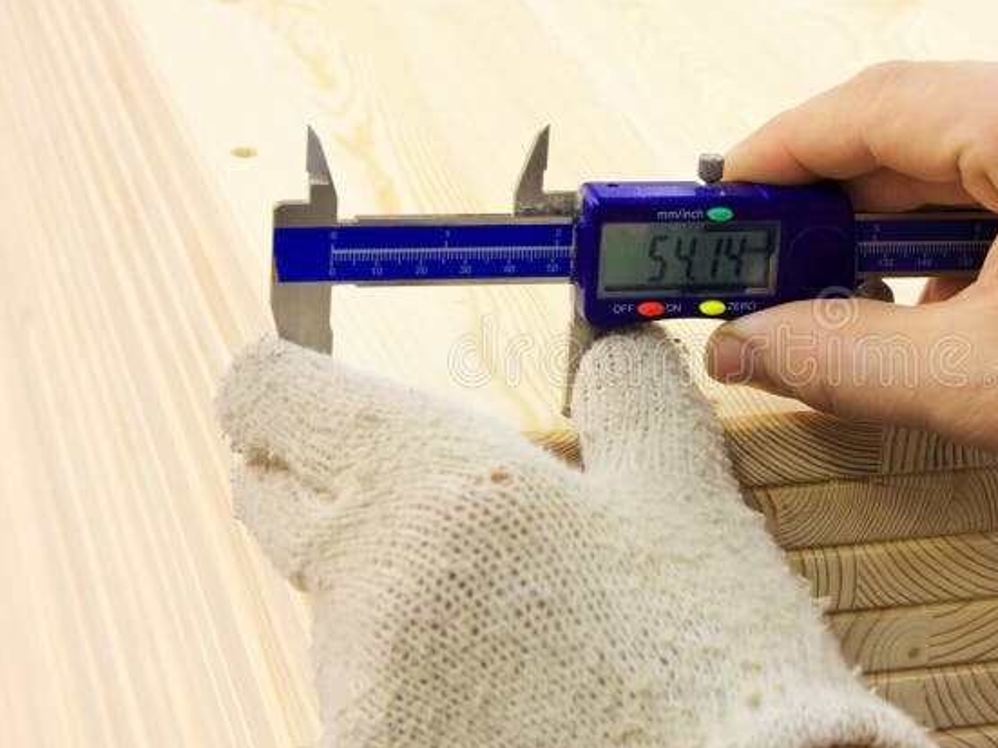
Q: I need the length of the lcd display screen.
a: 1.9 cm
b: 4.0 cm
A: b
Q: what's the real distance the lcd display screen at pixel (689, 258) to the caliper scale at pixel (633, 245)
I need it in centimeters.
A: 1.4 cm
